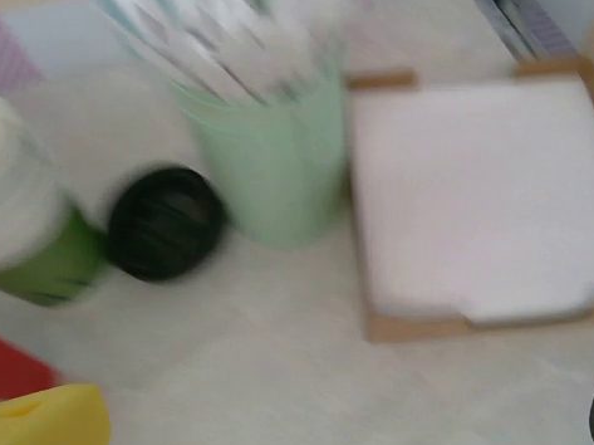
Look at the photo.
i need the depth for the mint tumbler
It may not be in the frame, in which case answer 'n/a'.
31.7 centimetres.
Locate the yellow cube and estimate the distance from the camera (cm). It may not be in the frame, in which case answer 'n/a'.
n/a
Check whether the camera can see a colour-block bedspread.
No.
